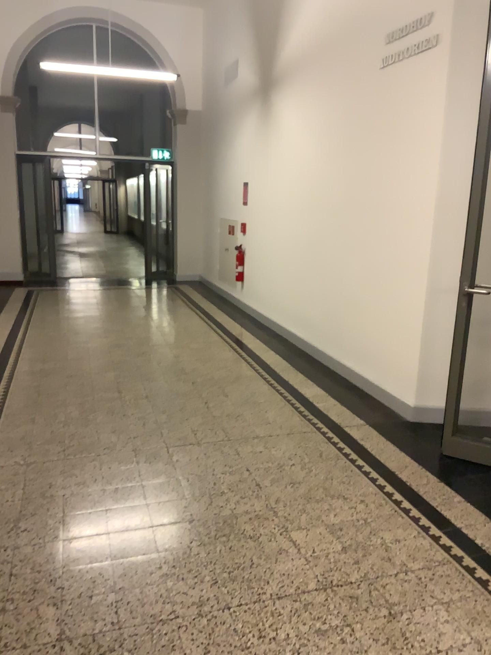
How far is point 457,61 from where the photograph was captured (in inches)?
135

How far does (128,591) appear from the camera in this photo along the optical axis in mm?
2127

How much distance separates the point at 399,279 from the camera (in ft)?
13.0

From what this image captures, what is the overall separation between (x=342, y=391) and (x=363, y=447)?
1.04 meters

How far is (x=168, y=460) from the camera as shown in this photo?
10.5ft

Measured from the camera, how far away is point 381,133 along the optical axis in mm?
4137

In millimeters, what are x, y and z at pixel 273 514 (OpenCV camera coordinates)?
(143, 953, 2684)

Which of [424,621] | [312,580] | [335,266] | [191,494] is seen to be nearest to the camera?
[424,621]

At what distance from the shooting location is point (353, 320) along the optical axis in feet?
15.4

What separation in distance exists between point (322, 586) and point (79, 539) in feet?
3.55

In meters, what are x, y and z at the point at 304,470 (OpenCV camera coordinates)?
(0.34, 0.86, 3.13)

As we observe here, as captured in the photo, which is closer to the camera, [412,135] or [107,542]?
[107,542]

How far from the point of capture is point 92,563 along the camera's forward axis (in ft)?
7.51

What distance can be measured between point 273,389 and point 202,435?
1041 millimetres

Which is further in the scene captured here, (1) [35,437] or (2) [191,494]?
(1) [35,437]

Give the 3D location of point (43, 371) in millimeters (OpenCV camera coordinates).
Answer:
(-1736, 438, 4719)

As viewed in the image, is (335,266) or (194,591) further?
(335,266)

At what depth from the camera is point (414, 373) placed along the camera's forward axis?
12.7ft

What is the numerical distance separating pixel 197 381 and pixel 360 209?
6.44ft

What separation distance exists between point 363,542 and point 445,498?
65 cm

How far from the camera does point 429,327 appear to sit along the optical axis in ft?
12.4

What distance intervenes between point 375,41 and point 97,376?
3468 mm

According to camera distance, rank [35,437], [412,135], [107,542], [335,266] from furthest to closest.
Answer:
[335,266] → [412,135] → [35,437] → [107,542]
